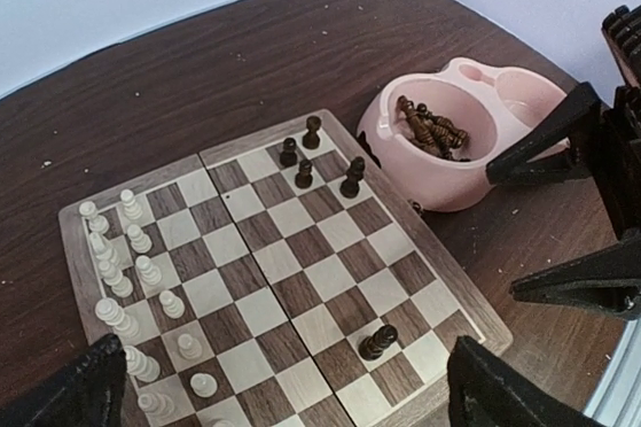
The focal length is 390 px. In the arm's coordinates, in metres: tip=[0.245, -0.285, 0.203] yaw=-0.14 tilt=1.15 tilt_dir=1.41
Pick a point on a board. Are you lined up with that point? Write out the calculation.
Board: pixel (286, 272)
Spot straight below the gripper: (276, 412)
Gap right in the picture ≈ 0.005 m
Gap up in the picture ≈ 0.105 m
Picture right, in the arm's axes = (cos(yaw), sin(yaw)) = (cos(-0.14), sin(-0.14)) = (0.990, -0.140)
Picture up, in the arm's axes = (-sin(yaw), cos(yaw)) = (0.140, 0.990)
Move = gap right × picture right + gap up × picture up = 0.005 × (0.990, -0.140) + 0.105 × (0.140, 0.990) = (0.020, 0.103) m
Goal = tip + move = (0.245, -0.285) + (0.020, 0.103) = (0.265, -0.182) m
Length of the move = √(0.020² + 0.103²) = 0.105 m
Lined up (within 0.02 m)? 0.105 ≥ 0.02, so no
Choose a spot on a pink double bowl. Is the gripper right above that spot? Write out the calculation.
Pink double bowl: pixel (497, 105)
Spot straight below the gripper: (276, 412)
Gap right in the picture ≈ 0.239 m
Gap up in the picture ≈ 0.283 m
Picture right, in the arm's axes = (cos(yaw), sin(yaw)) = (cos(-0.14), sin(-0.14)) = (0.990, -0.140)
Picture up, in the arm's axes = (-sin(yaw), cos(yaw)) = (0.140, 0.990)
Move = gap right × picture right + gap up × picture up = 0.239 × (0.990, -0.140) + 0.283 × (0.140, 0.990) = (0.276, 0.247) m
Goal = tip + move = (0.245, -0.285) + (0.276, 0.247) = (0.521, -0.038) m
Length of the move = √(0.276² + 0.247²) = 0.370 m
Lined up (within 0.02 m)? 0.370 ≥ 0.02, so no
